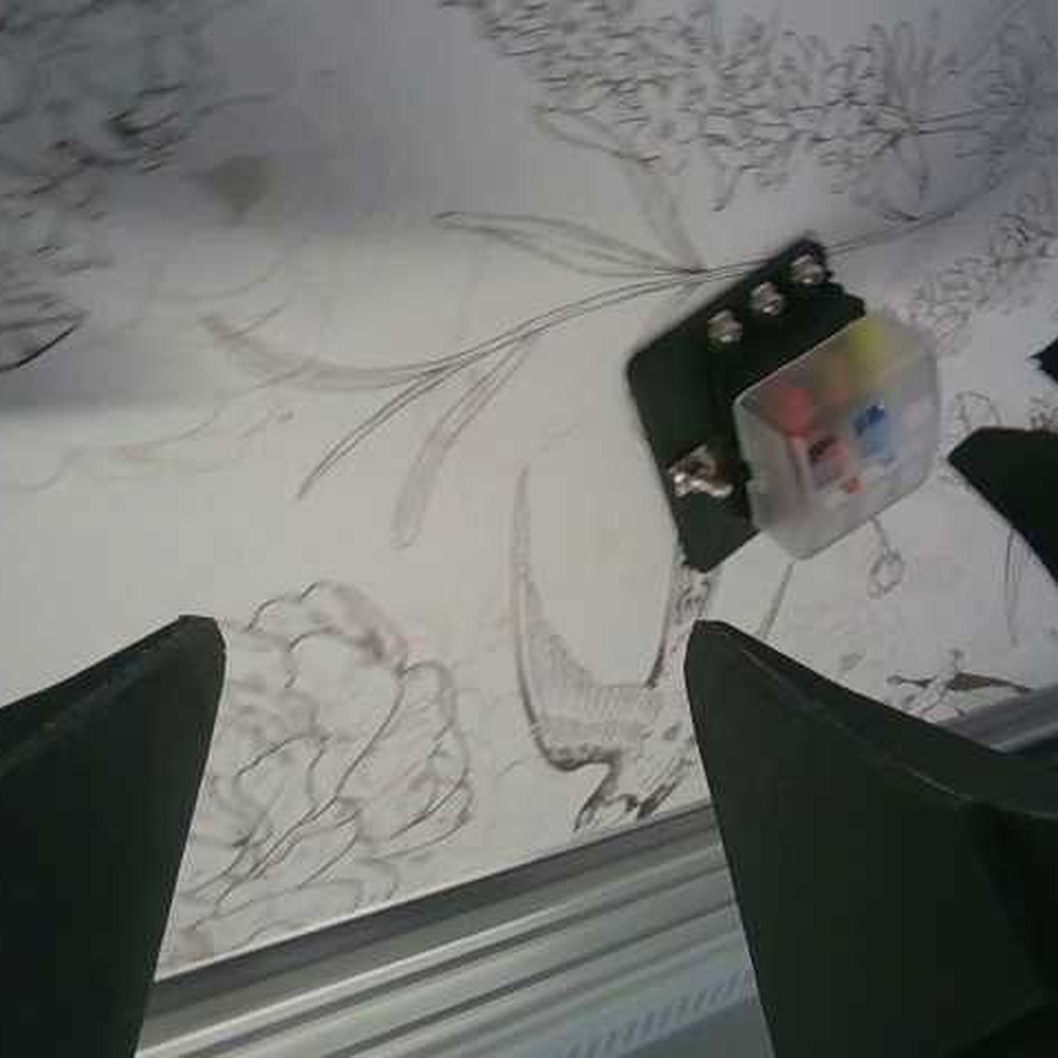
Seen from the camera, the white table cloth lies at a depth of 20.5 cm.
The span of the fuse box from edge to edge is 8.0 cm.
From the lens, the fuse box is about 23.3 cm away.
